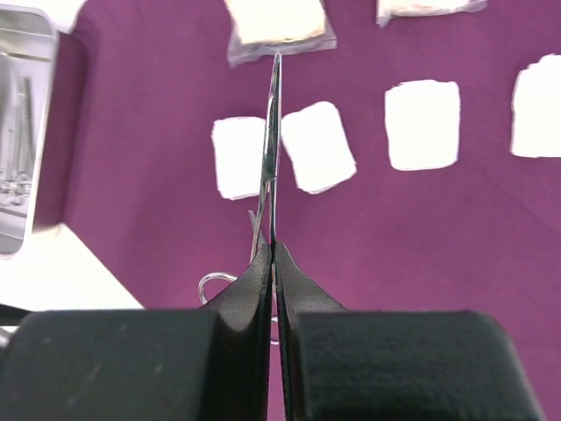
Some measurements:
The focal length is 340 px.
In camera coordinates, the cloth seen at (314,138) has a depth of 29.3 centimeters.
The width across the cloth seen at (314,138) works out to 5.1 centimeters.
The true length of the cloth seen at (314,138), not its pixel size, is 7.2 centimeters.
